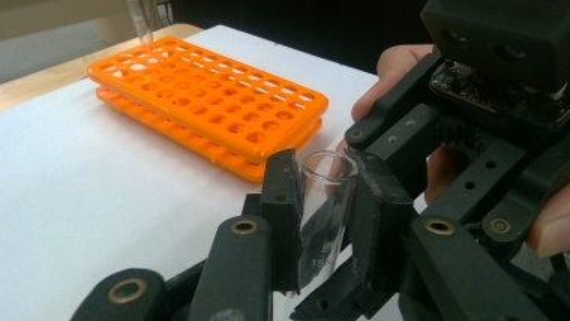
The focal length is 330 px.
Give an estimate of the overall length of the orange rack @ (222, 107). close to 24.4 centimetres
